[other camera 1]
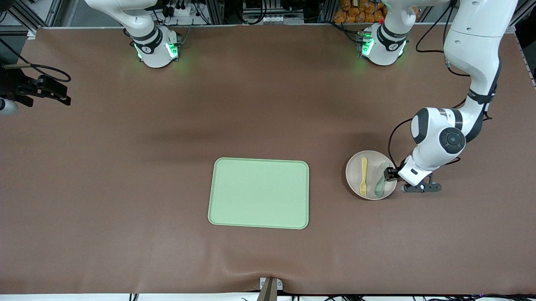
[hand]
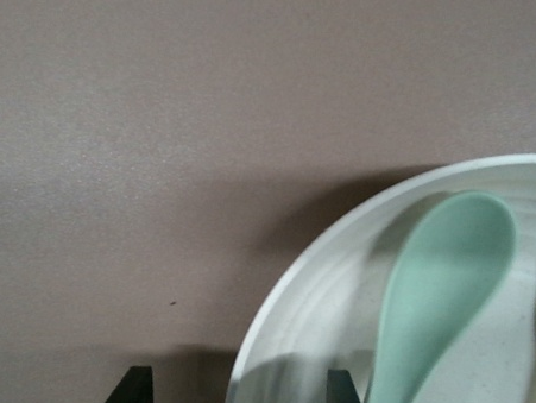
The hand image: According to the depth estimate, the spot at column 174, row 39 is 17 cm from the camera.
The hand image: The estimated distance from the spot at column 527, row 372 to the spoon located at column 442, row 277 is 5 cm.
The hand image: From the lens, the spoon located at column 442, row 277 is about 16 cm away.
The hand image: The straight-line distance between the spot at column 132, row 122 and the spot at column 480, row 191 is 13 cm.
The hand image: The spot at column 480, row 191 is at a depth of 16 cm.
